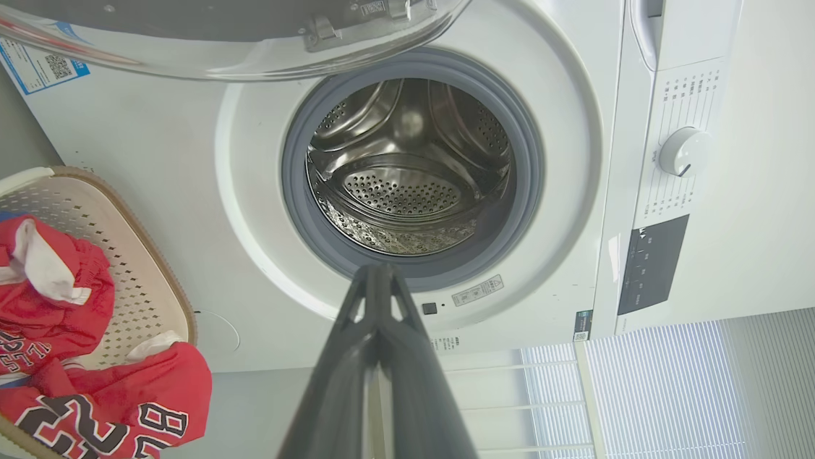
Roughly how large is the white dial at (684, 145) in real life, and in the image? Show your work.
Physical size ~ 5.7 cm
Edges: (678, 176), (689, 127)
Size in pixels = sqrt((689 - 678)**2 + (176 - 127)**2) = 50 px
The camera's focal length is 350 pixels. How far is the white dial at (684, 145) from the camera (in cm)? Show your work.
Distance = focal length * physical size / size in pixels = 350 * 5.7 / 50 = 39.9 cm
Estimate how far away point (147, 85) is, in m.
0.41
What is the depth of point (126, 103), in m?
0.42
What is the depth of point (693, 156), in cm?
41.0
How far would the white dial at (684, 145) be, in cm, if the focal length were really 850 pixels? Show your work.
Distance = focal length * physical size / size in pixels = 850 * 5.7 / 50 = 96.9 cm
